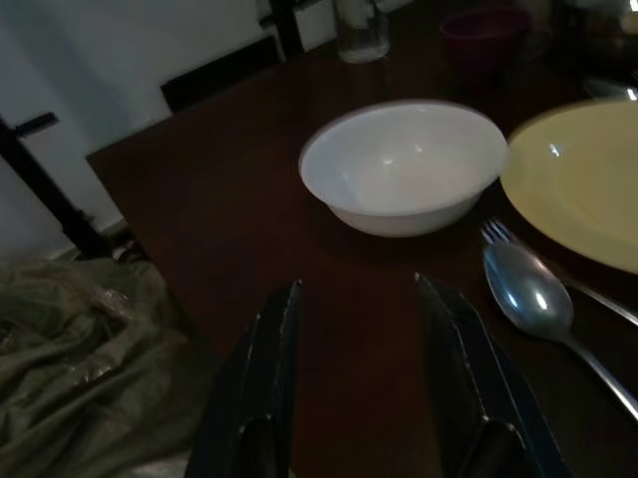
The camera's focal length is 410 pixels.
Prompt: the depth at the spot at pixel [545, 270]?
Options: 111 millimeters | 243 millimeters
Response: 243 millimeters

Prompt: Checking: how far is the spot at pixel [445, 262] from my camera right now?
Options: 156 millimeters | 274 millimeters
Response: 274 millimeters

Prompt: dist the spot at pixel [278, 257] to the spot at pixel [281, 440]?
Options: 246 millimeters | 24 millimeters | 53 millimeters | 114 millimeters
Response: 246 millimeters

